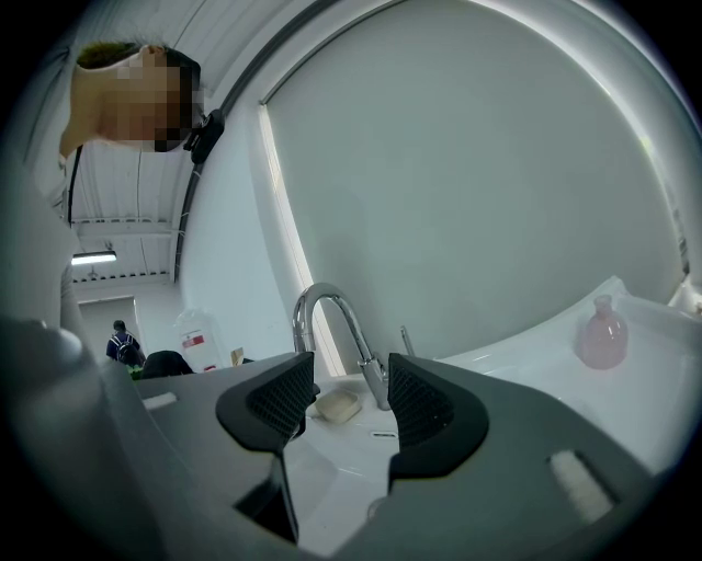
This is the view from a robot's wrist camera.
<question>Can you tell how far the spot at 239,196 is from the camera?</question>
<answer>I'd estimate 610 mm.</answer>
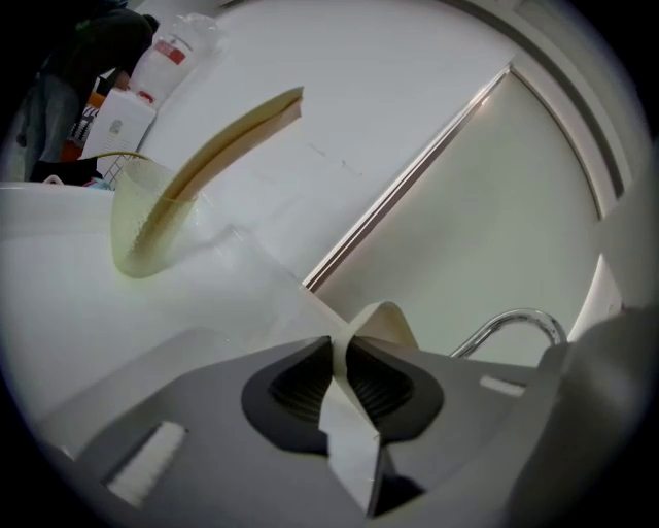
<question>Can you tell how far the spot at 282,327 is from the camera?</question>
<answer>I'd estimate 191 mm.</answer>
